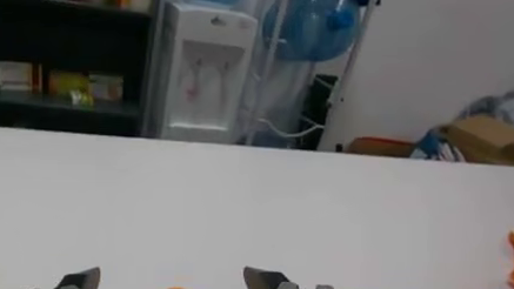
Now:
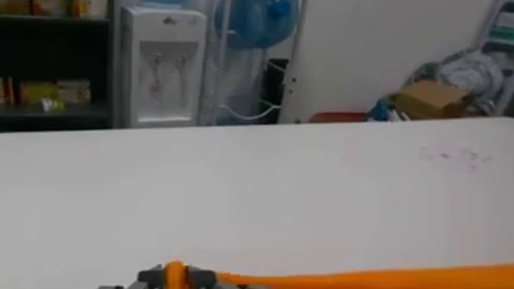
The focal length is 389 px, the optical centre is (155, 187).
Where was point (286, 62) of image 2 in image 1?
[335, 80]
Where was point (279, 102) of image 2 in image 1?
[323, 122]
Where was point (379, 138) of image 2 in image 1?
[486, 185]
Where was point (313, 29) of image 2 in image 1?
[367, 48]
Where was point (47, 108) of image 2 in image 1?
[75, 101]
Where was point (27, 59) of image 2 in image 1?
[60, 47]
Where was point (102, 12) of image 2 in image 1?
[146, 4]
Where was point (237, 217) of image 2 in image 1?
out of view
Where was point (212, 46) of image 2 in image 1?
[257, 54]
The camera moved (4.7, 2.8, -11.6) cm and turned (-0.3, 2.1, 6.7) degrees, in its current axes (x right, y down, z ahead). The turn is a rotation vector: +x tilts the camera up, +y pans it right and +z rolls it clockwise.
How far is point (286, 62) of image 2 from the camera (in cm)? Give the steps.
Match in image 1: (335, 80)
Lens distortion: small
With the camera's turn undone = (335, 80) rotated by (0.3, -2.1, -6.7) degrees = (305, 60)
Shift in x = 305 - 286 = 19 px
Pixels from centre = 305 - 155 = 150 px
Depth = (focal length * move right - pixels from centre * move ahead) / shift = (389 * 4.7 - 150 * (-11.6)) / 19 = (1828.3 - (-1740)) / 19 = 3568.3 / 19 = 187.8 cm
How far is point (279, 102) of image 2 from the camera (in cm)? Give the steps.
Match in image 1: (323, 122)
Lens distortion: small
With the camera's turn undone = (323, 122) rotated by (0.3, -2.1, -6.7) degrees = (298, 103)
Shift in x = 298 - 279 = 19 px
Pixels from centre = 298 - 155 = 143 px
Depth = (focal length * move right - pixels from centre * move ahead) / shift = (389 * 4.7 - 143 * (-11.6)) / 19 = (1828.3 - (-1658.8)) / 19 = 3487.1 / 19 = 183.5 cm
